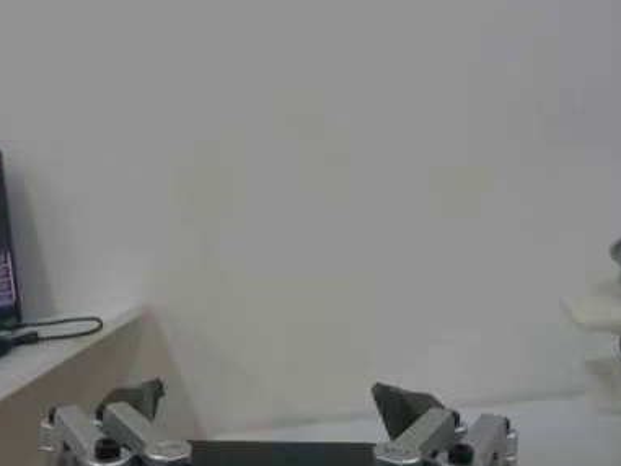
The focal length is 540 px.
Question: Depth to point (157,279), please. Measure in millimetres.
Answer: 757 mm

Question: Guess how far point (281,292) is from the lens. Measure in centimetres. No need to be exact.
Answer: 73 cm

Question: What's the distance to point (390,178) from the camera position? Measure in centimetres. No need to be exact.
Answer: 70 cm

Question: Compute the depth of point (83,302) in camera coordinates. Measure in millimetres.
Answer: 775 mm

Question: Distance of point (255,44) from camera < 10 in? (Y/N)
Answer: N

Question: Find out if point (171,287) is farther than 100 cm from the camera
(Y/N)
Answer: N

